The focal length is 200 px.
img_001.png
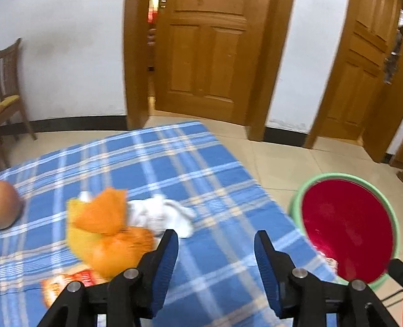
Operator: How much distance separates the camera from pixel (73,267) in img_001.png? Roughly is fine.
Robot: roughly 7 in
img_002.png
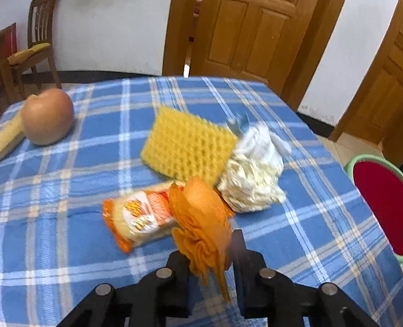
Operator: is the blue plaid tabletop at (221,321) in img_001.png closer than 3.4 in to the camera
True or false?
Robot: false
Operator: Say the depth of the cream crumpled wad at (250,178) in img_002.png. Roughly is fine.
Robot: roughly 6 in
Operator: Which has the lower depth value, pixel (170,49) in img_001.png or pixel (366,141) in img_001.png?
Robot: pixel (170,49) in img_001.png
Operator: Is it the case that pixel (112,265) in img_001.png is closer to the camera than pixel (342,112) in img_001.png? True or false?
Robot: true
